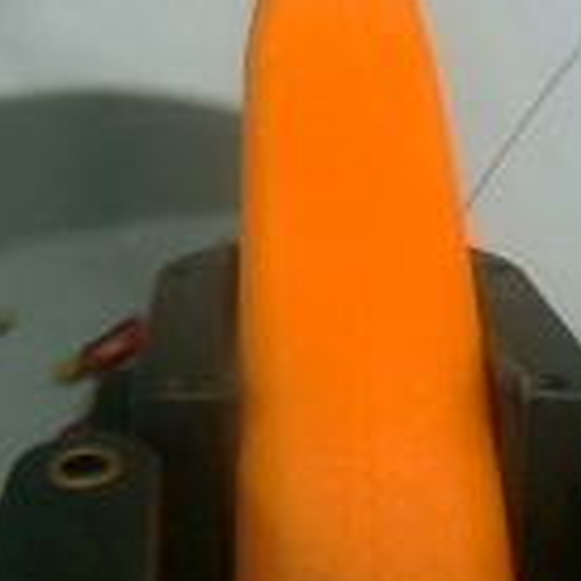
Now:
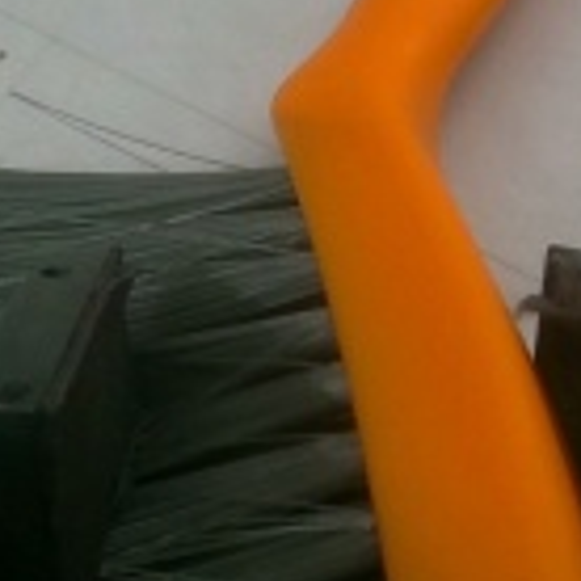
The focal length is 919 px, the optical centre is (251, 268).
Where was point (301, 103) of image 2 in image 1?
moved
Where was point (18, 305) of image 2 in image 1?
on the gripper
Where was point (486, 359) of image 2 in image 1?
moved
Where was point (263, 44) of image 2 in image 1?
out of view
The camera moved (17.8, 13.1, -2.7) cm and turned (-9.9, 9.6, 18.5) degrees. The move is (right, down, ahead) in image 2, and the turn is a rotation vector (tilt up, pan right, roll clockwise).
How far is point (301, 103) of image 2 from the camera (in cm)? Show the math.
In image 1: it moved, so can't triangulate
Depth by eye ~ 11.4 cm
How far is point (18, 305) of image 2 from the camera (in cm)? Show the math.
In image 1: it moves with the camera, so can't triangulate
Depth by eye ~ 8.7 cm
